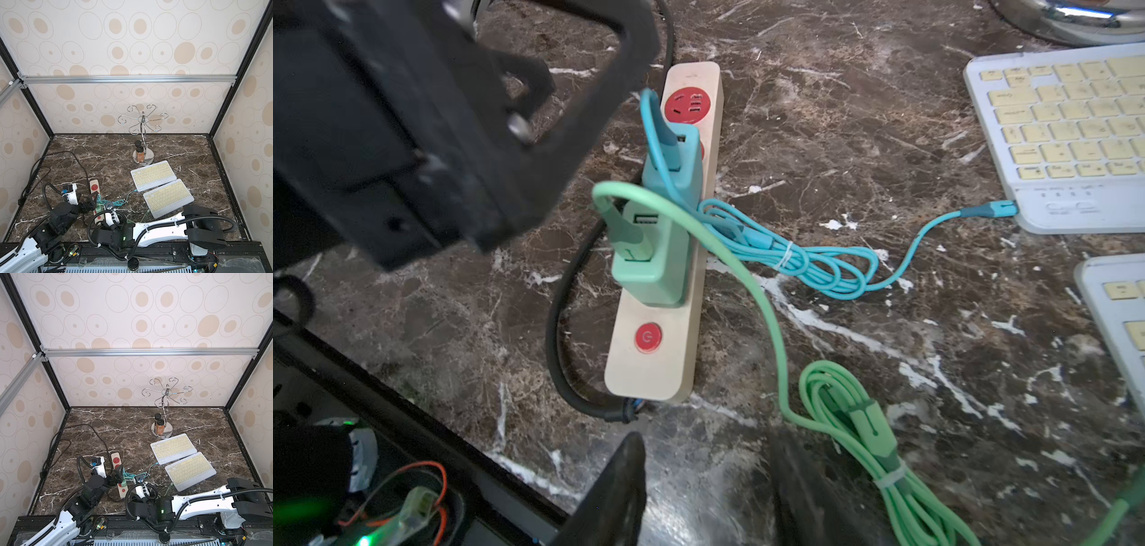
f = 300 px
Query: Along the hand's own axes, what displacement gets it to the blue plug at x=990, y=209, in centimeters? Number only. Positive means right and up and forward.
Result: 18.1, 3.4, 13.1
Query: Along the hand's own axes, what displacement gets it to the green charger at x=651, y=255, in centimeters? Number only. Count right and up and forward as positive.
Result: -2.6, 3.3, 6.1
